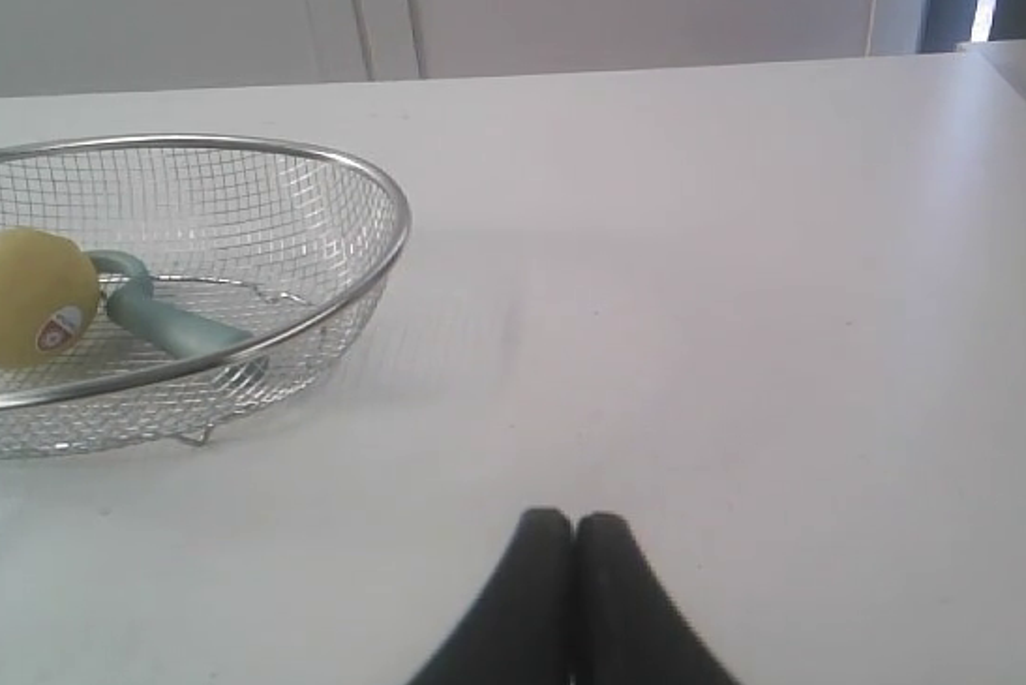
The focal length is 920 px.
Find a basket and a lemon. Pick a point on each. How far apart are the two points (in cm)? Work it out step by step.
Basket: pixel (272, 239), depth ≈ 48.1 cm
Lemon: pixel (36, 280), depth ≈ 39.8 cm
Difference in the image plane ≈ 7.8 cm
Depth difference = 48.1 - 39.8 = 8.3 cm
Straight-line distance = √(difference in the image plane² + depth difference²) = √(7.8² + 8.3²) = 11.4 cm
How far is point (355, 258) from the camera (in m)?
0.447
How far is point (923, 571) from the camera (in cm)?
30.8
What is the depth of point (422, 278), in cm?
48.0
